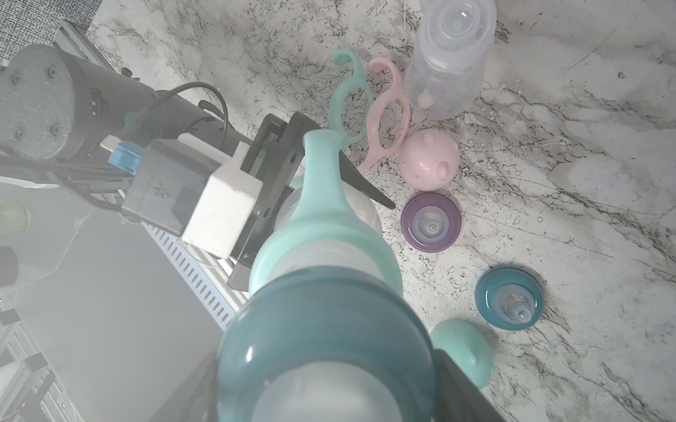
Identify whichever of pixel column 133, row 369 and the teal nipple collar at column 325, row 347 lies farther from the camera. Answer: Pixel column 133, row 369.
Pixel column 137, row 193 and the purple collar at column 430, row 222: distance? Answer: That's roughly 290 millimetres.
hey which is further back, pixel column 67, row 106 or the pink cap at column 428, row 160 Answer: That would be the pink cap at column 428, row 160.
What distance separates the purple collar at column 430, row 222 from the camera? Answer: About 332 millimetres from the camera.
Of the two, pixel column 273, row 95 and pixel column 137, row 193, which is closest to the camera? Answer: Pixel column 137, row 193, by the look of it.
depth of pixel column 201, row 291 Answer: Roughly 443 millimetres.
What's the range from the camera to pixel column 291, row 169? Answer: 194 millimetres, roughly.
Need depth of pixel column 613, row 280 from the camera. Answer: Around 314 millimetres.
